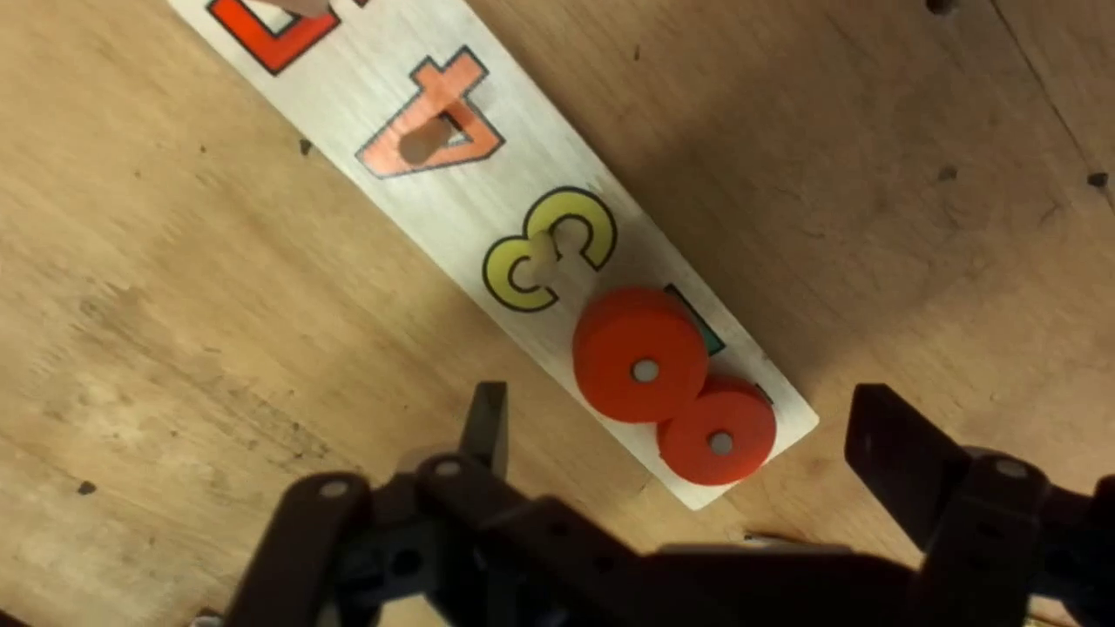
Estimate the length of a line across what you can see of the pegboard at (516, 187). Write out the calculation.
Actual size ≈ 5.5 cm
Edge pixels: (440, 266), (574, 129)
Apparent size = √((574 − 440)² + (266 − 129)²) = 192 px
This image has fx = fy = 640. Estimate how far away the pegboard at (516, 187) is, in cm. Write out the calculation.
Distance = focal length × actual size / apparent size = 640 × 5.5 / 192 = 18.3 cm
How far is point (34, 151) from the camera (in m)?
0.173
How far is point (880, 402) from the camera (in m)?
0.144
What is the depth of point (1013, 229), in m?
0.194
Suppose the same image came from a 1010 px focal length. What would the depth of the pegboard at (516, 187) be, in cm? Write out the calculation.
Distance = focal length × actual size / apparent size = 1010 × 5.5 / 192 = 28.9 cm
